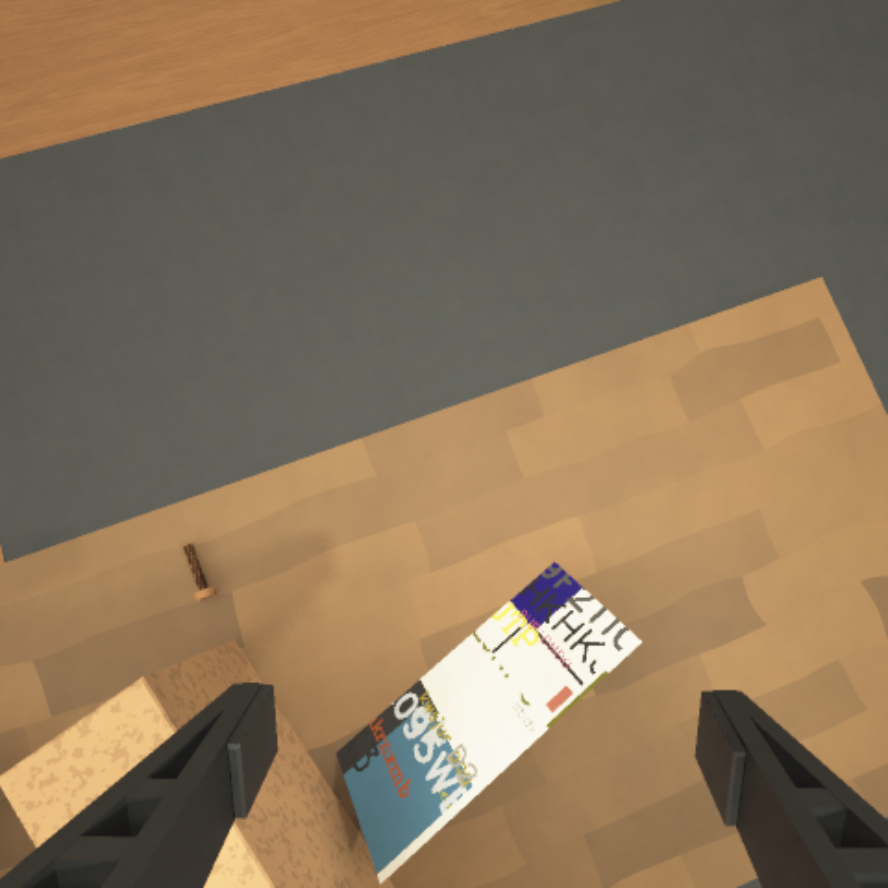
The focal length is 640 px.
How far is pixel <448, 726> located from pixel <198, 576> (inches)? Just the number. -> 5.4
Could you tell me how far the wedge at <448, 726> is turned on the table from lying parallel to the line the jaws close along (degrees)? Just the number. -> 41
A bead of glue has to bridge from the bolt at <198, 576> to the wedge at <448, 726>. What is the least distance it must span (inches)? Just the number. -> 3.7
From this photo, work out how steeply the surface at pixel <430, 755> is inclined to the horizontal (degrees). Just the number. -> 52
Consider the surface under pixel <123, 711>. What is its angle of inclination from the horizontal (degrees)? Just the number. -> 0
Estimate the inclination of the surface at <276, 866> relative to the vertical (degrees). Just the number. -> 0
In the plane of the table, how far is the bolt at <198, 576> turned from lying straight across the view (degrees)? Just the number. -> 68
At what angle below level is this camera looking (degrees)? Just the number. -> 80
